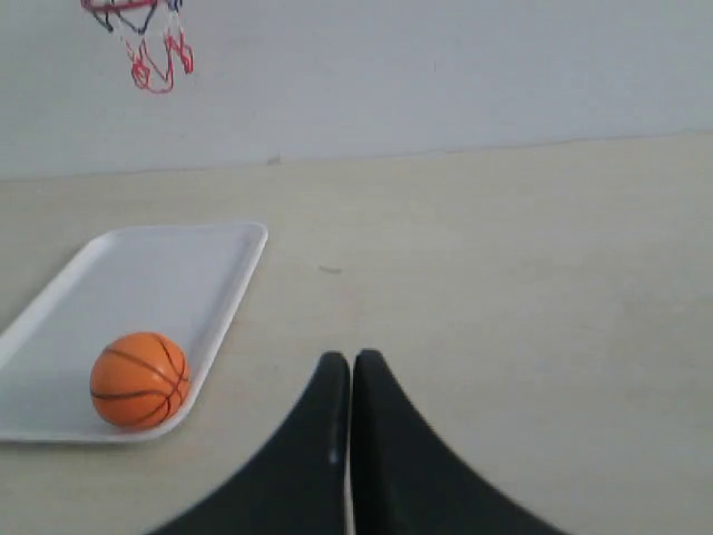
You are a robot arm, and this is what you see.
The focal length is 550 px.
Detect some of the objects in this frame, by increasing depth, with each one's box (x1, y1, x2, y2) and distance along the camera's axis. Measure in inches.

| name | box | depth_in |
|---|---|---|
| orange basketball | [90, 332, 189, 430] | 13.4 |
| white tray | [0, 223, 267, 442] | 19.9 |
| toy basketball hoop | [80, 0, 194, 94] | 25.0 |

